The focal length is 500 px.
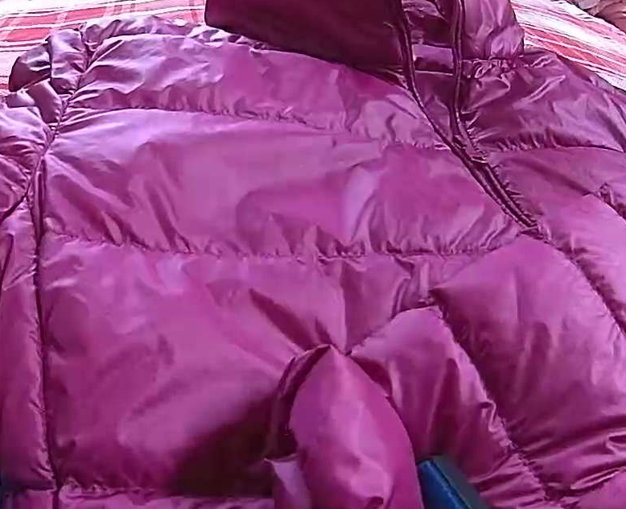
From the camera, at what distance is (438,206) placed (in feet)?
0.510

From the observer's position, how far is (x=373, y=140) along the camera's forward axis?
0.179 metres

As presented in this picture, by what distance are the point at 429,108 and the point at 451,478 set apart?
0.572 ft

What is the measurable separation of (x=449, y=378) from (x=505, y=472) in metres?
0.025

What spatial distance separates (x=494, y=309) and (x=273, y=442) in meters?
0.065

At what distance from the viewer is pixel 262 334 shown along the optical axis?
0.331 ft

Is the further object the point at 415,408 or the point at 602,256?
the point at 602,256

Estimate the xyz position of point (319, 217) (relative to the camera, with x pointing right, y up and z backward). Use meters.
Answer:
(0.002, 0.010, -0.136)

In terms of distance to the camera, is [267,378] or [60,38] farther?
[60,38]

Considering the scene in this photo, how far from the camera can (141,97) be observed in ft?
0.521

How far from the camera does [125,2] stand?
0.357 m

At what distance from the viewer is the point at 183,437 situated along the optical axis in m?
0.080

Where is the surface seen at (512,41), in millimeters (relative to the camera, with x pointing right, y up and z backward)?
(119, 121, -248)

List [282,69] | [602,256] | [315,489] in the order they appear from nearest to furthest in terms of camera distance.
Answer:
[315,489]
[602,256]
[282,69]

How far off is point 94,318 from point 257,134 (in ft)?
0.294

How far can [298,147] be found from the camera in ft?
0.522

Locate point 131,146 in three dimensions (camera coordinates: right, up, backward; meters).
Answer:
(-0.051, 0.032, -0.134)

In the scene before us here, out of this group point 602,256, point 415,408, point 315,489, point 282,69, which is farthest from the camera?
point 282,69

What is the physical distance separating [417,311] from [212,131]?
84mm

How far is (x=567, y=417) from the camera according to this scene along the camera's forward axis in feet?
0.326

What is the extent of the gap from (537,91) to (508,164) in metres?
0.063

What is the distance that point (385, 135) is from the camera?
0.617 ft

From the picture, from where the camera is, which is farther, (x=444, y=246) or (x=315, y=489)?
(x=444, y=246)
